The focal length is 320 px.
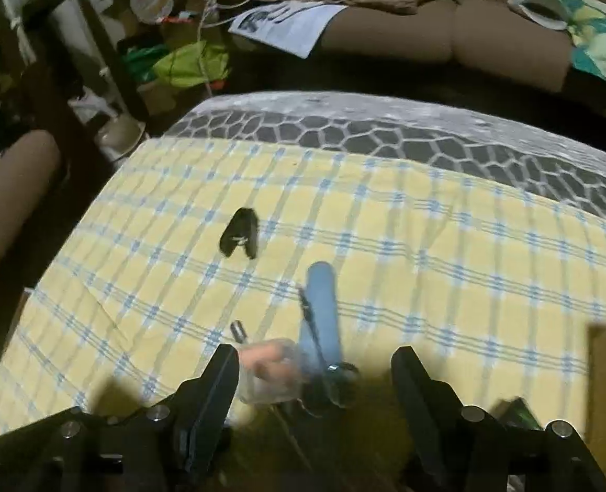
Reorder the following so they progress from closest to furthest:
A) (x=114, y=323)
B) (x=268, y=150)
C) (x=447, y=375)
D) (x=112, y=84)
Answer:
1. (x=447, y=375)
2. (x=114, y=323)
3. (x=268, y=150)
4. (x=112, y=84)

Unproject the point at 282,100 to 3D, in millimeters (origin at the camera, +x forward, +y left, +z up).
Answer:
(366, 26, 179)

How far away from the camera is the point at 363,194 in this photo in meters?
0.25

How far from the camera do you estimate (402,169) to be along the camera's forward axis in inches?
10.15

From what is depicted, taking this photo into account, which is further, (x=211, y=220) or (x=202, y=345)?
(x=211, y=220)

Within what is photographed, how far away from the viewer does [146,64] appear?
1138 millimetres

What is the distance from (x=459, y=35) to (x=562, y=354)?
74.4cm

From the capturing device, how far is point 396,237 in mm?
217

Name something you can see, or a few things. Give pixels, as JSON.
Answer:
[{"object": "clear box", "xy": [271, 377]}]

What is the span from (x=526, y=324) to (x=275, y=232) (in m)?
0.19

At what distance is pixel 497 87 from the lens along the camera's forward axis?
23.70 inches

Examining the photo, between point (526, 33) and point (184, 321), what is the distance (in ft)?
2.95

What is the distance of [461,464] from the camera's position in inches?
2.22

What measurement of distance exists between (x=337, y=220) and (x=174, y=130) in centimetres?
26.8

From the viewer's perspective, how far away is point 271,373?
0.17 m

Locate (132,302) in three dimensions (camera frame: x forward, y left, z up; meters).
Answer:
(0.222, 0.132, -0.042)

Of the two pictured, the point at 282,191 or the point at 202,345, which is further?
the point at 282,191

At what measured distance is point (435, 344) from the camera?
6.71 inches
